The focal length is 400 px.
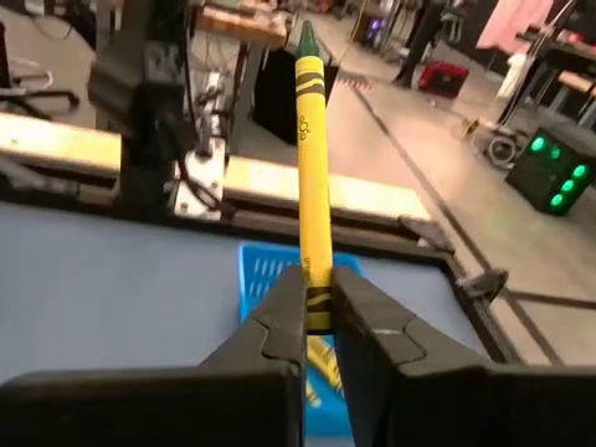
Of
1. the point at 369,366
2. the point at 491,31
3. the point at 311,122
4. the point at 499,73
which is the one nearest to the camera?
the point at 369,366

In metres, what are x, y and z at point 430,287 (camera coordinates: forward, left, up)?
(0.465, -0.149, -0.072)

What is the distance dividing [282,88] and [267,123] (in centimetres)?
22.8

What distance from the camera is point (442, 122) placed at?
159.20 inches

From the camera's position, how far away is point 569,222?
2.834 meters

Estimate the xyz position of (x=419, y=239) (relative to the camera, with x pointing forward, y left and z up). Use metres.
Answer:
(0.522, -0.153, -0.020)

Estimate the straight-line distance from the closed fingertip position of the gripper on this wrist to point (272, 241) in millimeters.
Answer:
348

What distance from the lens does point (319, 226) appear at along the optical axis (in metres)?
0.108

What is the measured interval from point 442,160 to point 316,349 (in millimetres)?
3083

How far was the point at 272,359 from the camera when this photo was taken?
0.061 metres

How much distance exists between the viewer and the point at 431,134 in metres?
3.653

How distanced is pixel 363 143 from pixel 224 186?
103.74 inches

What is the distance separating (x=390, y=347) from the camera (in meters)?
0.066

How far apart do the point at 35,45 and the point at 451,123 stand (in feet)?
11.738

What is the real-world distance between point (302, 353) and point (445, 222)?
241.5 centimetres

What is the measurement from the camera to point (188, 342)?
321 mm

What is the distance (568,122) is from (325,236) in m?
3.725

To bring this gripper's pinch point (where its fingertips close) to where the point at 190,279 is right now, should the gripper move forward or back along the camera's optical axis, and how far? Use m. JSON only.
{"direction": "forward", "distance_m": 0.267}

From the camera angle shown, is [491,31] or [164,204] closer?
[164,204]

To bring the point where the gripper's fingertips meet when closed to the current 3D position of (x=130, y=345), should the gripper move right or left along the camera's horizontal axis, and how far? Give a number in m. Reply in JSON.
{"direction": "left", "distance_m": 0.133}

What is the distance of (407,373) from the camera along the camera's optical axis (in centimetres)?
5.9

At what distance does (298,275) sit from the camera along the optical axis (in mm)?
99

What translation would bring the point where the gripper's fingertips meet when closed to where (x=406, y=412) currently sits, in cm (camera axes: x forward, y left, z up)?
(-5.1, -1.0, -0.8)

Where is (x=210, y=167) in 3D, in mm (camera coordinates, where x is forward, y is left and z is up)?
(516, 113, 73)

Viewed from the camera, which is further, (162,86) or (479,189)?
(479,189)

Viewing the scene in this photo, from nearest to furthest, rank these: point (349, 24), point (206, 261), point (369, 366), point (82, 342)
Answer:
point (369, 366)
point (82, 342)
point (206, 261)
point (349, 24)

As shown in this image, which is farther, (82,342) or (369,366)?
(82,342)
